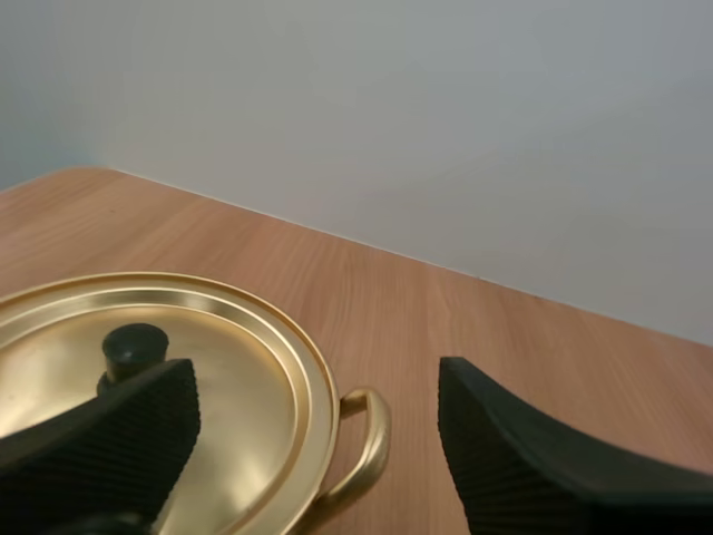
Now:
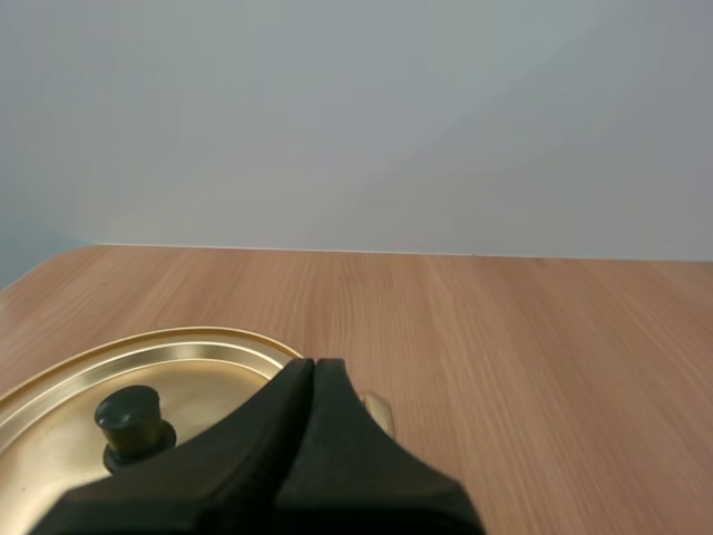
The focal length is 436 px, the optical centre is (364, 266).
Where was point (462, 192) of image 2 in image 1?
[484, 214]
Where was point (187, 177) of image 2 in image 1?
[220, 127]
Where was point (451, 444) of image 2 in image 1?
[422, 456]
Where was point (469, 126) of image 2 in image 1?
[510, 153]
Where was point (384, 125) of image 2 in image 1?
[429, 129]
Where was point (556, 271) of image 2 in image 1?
[552, 314]
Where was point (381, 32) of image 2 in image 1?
[452, 38]
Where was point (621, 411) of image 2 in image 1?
hidden
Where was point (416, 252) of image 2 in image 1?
[423, 260]
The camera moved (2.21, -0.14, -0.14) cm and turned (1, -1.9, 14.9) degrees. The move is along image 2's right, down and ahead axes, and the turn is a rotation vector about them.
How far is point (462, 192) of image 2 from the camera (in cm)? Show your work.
Match in image 1: (484, 214)
Lens distortion: small
With the camera's turn undone = (484, 214) rotated by (-1, 1.9, -14.9) degrees = (483, 190)
Parallax in x = 483 - 462 = 21 px
Pixels from centre = 483 - 364 = 119 px
Depth = (focal length × move right - pixels from centre × move ahead) / parallax = (436 × 2.21 - 119 × (-0.14)) / 21 = (963.56 - (-16.66)) / 21 = 980.22 / 21 = 46.7 cm
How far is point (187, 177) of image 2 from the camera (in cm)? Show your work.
Match in image 1: (220, 127)
Lens distortion: small
With the camera's turn undone = (220, 127) rotated by (-1, 1.9, -14.9) degrees = (207, 176)
Parallax in x = 207 - 187 = 20 px
Pixels from centre = 207 - 364 = -157 px
Depth = (focal length × move right - pixels from centre × move ahead) / parallax = (436 × 2.21 - (-157) × (-0.14)) / 20 = (963.56 - 21.98) / 20 = 941.58 / 20 = 47.1 cm
